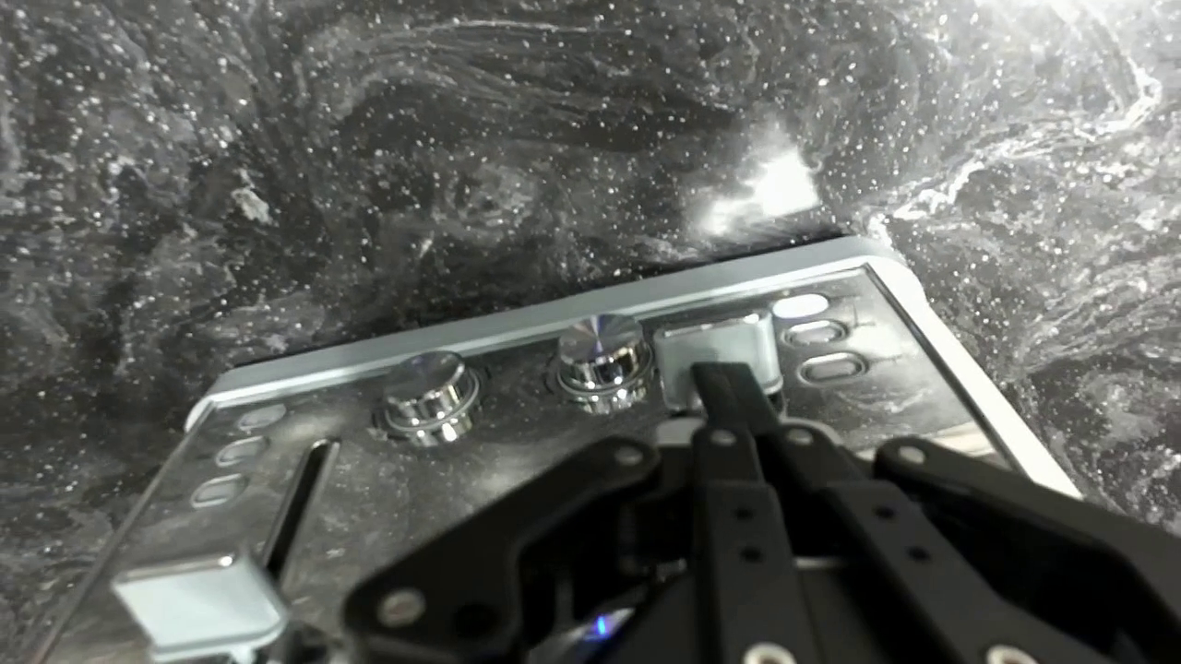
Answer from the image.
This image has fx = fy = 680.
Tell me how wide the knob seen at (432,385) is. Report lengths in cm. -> 2.8 cm
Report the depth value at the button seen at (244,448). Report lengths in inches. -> 8.4 in
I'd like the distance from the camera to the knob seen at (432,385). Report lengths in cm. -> 20.2 cm
